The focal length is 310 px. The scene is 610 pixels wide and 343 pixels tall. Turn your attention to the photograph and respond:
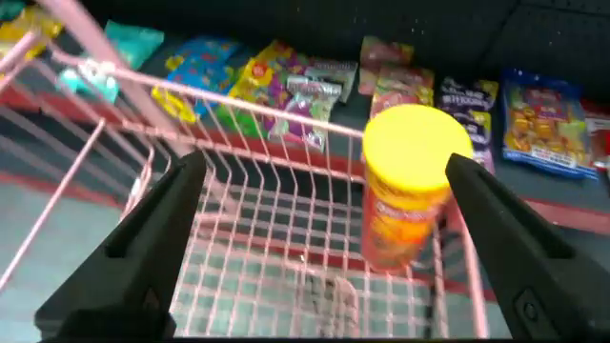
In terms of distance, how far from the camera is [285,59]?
2.277ft

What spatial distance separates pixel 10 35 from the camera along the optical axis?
672 mm

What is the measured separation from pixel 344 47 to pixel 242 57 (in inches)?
9.11

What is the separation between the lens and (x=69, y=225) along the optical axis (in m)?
0.976

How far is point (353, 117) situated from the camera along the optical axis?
629 millimetres

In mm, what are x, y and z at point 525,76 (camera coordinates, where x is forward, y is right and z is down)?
(656, 462, -215)

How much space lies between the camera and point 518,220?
0.094m

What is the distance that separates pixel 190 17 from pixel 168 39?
0.071m

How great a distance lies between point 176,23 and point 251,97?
299 millimetres

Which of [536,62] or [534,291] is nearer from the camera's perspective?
[534,291]

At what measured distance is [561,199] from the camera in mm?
550

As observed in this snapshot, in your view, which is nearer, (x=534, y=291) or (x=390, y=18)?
(x=534, y=291)

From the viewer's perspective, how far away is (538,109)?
611 millimetres

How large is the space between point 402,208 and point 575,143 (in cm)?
55.9

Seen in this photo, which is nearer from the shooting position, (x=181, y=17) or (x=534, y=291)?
(x=534, y=291)

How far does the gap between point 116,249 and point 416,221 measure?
8.33 inches

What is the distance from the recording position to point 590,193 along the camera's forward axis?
1.823 feet

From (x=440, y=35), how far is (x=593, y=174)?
0.378 meters

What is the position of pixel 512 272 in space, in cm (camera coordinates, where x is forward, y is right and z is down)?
(8.9, 5.9, 2.7)

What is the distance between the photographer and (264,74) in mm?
649

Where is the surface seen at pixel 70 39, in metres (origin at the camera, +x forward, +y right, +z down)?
(0.680, -0.524, -0.307)
